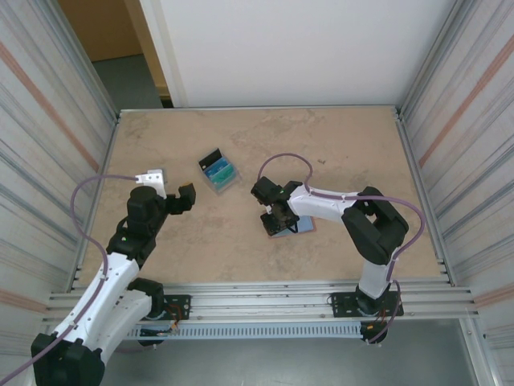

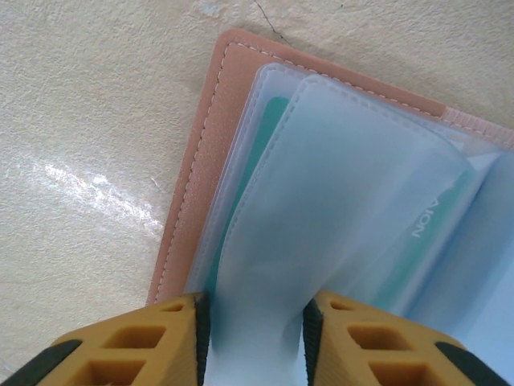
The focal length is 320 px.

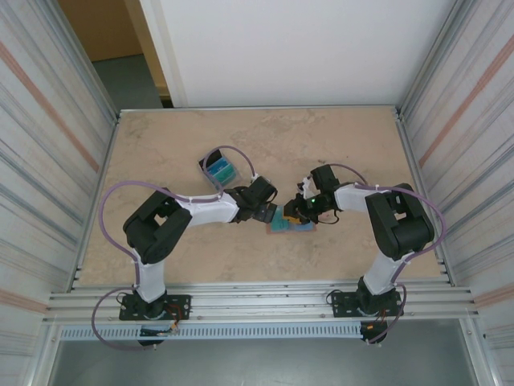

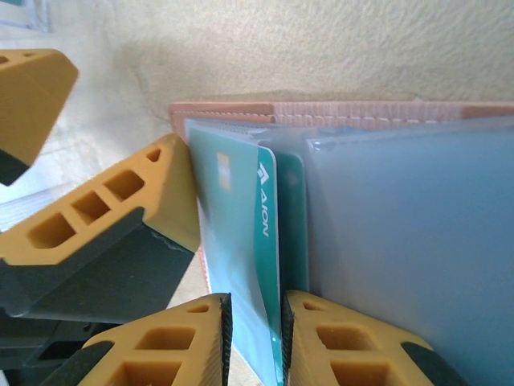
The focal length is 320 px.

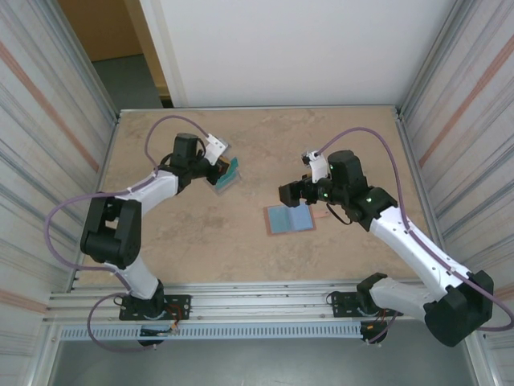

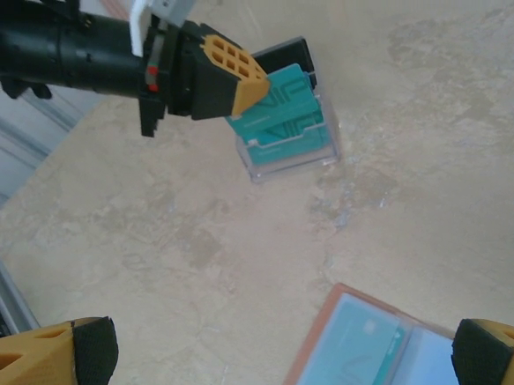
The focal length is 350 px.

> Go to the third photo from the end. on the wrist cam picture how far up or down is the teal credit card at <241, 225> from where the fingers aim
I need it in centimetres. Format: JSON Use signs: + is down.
{"down_cm": -2.0}
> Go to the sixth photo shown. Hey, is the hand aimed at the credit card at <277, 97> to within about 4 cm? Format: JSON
{"value": true}
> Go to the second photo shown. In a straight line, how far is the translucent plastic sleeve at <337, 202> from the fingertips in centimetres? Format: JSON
{"value_cm": 3.9}
